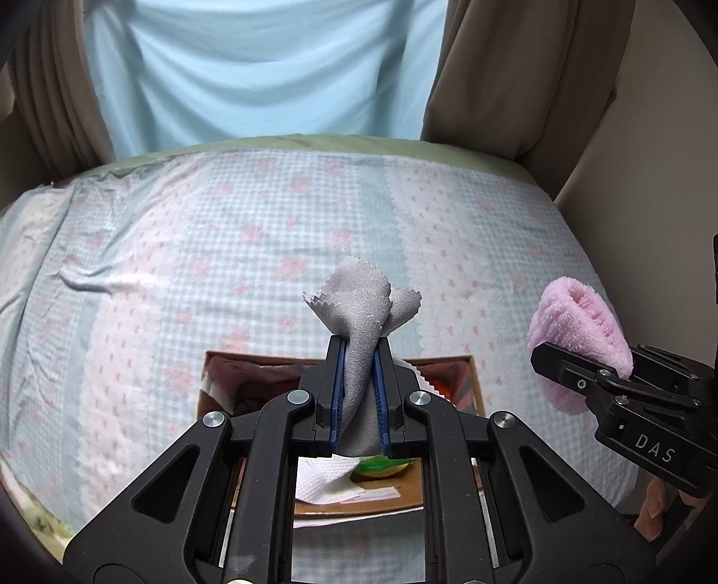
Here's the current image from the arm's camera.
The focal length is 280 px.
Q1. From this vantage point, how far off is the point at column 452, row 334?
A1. approximately 42.4 cm

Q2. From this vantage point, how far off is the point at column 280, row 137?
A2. approximately 68.1 cm

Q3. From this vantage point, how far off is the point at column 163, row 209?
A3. approximately 49.8 cm

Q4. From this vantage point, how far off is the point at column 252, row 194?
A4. approximately 54.2 cm

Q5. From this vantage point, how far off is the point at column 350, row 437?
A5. approximately 10.6 cm

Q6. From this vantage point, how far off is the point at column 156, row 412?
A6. approximately 29.1 cm

